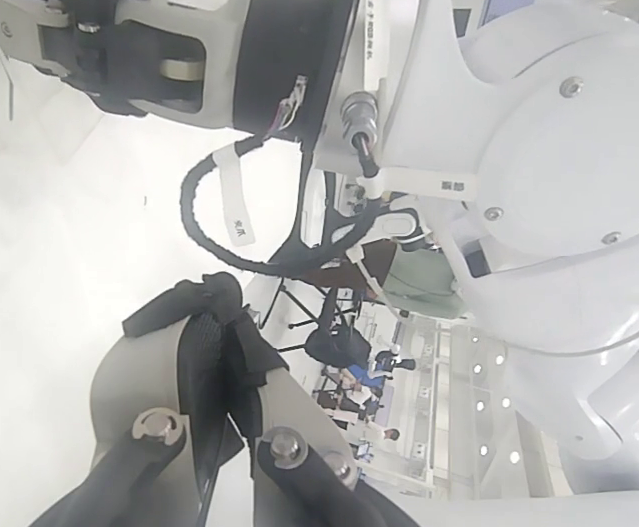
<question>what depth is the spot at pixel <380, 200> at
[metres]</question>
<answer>About 0.187 metres from the camera.</answer>
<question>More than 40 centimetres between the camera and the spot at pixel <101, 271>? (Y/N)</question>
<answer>N</answer>
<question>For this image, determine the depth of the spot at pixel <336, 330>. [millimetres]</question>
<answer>Approximately 3894 millimetres.</answer>
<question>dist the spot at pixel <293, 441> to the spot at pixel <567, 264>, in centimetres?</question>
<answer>Estimated: 19.9 centimetres.</answer>
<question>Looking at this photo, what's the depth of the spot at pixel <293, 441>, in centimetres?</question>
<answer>That's 8.5 centimetres.</answer>
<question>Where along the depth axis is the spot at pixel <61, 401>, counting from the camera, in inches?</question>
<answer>The depth is 11.8 inches.</answer>
